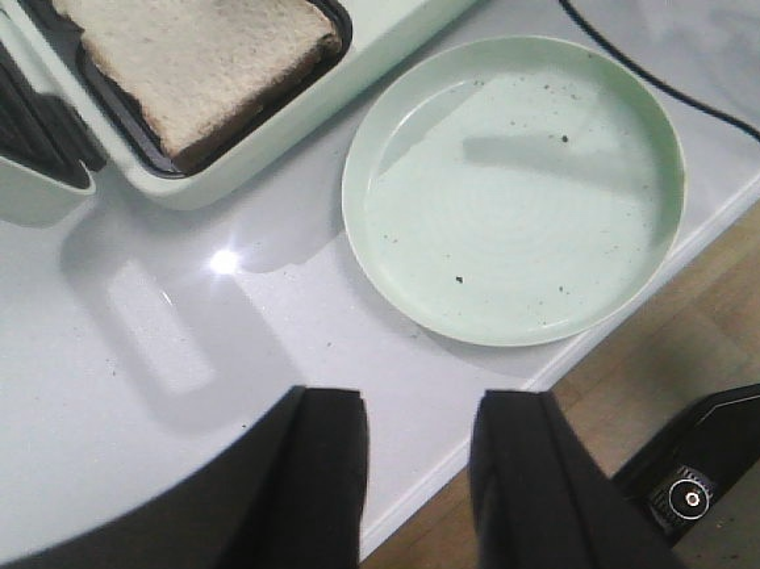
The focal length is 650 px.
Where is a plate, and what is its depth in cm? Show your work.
Position in the image: (513, 183)
Endpoints: (343, 191), (684, 191)
Size in pixels = 684 - 343 = 341 px
Real size ≈ 18.4 cm
Depth = focal length * real size / size in pixels = 650 * 18.4 / 341 = 35.1 cm
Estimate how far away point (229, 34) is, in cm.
33.3
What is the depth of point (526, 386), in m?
0.342
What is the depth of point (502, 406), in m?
0.109
